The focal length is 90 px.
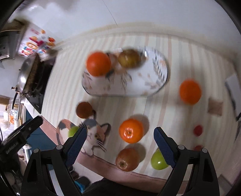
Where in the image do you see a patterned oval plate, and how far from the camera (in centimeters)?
(150, 87), 24.0 centimeters

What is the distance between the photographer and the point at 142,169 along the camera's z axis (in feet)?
0.729

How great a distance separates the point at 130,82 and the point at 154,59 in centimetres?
10.4

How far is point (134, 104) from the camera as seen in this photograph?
263 mm

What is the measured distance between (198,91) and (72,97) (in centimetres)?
42.5

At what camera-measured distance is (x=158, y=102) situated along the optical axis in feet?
0.790

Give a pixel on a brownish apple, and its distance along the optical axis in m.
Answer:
[129,57], 0.221 m

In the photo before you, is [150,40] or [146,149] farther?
[150,40]

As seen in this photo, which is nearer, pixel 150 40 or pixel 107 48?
pixel 150 40

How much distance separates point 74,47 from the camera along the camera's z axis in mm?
418

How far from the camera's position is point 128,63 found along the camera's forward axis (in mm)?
227

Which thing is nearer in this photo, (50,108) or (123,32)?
(123,32)

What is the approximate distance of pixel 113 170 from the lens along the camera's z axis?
25.0 cm

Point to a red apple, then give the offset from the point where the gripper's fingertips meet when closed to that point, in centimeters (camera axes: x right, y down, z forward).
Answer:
[127, 159], offset (1.7, 9.7, 6.0)

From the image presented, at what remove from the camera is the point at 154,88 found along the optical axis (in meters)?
0.229

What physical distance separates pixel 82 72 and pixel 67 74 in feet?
0.346

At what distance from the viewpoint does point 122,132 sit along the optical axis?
8.65 inches

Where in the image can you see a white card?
(233, 95)

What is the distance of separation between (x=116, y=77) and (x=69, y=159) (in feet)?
0.859

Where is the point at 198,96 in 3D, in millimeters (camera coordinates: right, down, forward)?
(190, -13, 166)

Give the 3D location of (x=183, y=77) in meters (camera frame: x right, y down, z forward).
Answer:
(0.188, -0.074, 0.223)
